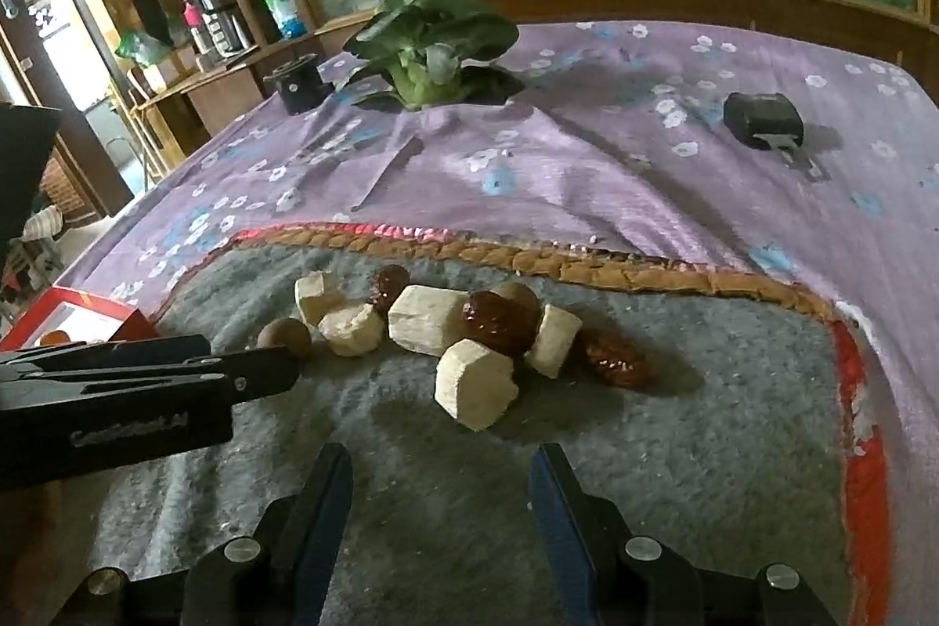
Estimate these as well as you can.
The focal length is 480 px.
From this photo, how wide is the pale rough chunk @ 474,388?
2.9 cm
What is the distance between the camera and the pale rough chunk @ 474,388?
16.1 cm
